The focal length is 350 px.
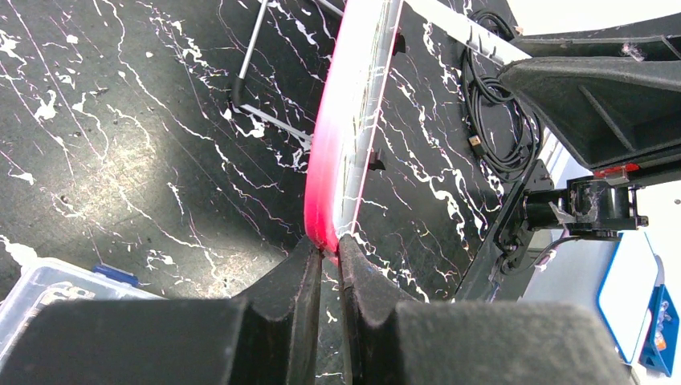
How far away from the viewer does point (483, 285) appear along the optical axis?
0.484 metres

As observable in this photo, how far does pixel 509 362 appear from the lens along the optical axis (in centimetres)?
3.0

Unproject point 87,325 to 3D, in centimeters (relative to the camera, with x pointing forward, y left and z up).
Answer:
(3.2, 2.3, -1.2)

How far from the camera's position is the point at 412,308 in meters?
0.034

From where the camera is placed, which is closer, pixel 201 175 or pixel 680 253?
pixel 201 175

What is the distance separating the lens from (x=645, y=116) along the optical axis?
0.173 m

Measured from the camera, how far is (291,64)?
33.9cm

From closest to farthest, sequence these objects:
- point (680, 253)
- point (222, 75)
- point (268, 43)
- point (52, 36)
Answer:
point (52, 36)
point (222, 75)
point (268, 43)
point (680, 253)

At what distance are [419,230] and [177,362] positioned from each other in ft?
1.350

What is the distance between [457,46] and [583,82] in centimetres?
37.6

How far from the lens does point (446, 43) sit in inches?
19.08

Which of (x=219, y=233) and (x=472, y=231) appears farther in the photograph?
(x=472, y=231)

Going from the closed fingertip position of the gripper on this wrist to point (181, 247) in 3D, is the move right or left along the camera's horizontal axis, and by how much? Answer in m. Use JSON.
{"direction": "left", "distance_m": 0.118}

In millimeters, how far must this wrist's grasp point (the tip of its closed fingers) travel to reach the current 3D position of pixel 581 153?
154

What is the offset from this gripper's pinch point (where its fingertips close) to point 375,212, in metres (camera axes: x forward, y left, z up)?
(0.236, -0.048, 0.000)

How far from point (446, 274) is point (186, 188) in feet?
1.084

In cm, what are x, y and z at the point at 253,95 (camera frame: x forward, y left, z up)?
(31.5, 7.3, 9.1)

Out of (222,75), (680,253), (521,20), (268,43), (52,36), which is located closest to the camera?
(52,36)

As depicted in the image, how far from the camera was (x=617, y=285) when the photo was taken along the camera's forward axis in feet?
2.472

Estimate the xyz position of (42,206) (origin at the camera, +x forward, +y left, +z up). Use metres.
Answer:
(0.225, 0.192, -0.007)

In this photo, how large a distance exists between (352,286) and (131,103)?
0.251 metres

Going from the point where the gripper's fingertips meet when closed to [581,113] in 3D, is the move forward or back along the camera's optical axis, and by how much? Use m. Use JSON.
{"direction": "forward", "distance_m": 0.030}

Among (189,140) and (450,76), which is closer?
(189,140)

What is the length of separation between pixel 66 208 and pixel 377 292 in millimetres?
243

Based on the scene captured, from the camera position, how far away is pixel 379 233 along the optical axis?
0.386 metres

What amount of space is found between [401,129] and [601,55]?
263mm

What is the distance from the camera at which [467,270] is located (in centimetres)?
47.1
